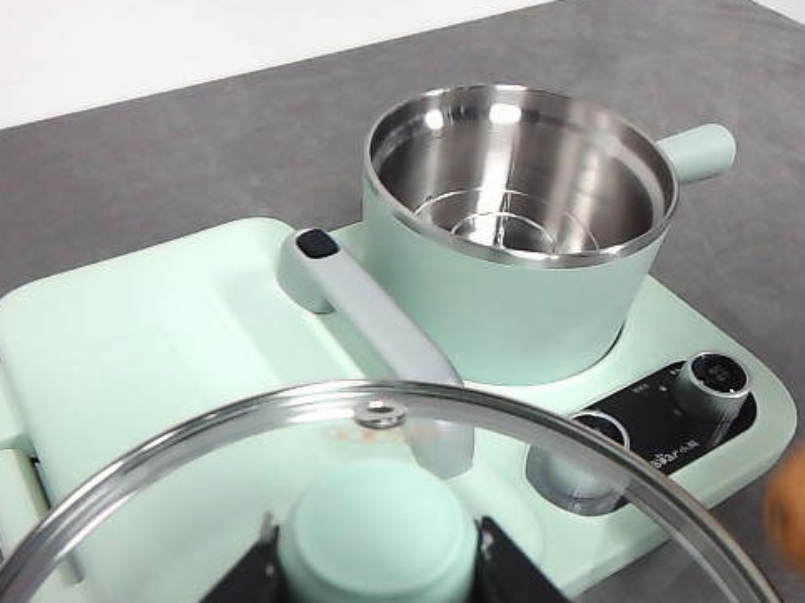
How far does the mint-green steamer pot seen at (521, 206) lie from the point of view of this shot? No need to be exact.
About 45 cm

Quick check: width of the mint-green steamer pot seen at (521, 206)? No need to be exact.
About 14 cm

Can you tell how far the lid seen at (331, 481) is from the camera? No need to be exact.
About 12 cm

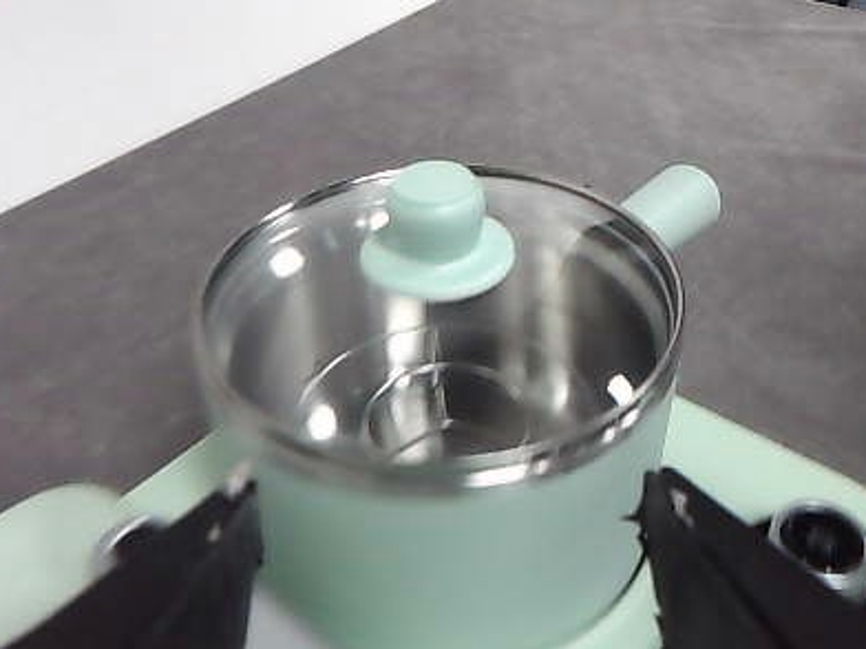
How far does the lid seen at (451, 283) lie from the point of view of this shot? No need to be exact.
About 30 cm

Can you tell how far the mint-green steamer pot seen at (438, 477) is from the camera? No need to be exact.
About 27 cm

